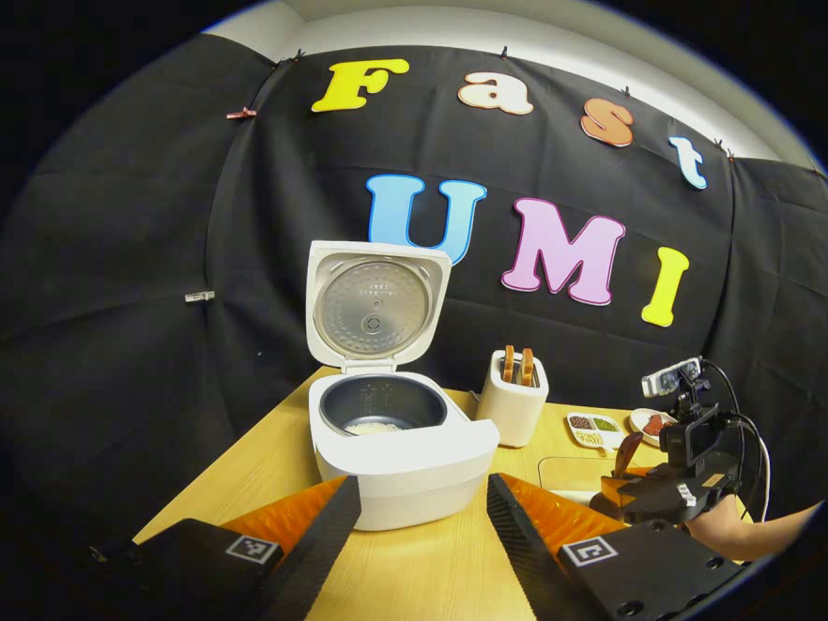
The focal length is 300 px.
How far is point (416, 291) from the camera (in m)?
0.49
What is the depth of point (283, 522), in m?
0.09
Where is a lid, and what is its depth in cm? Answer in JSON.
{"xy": [375, 282], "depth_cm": 46.1}
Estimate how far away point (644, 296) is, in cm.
75.3
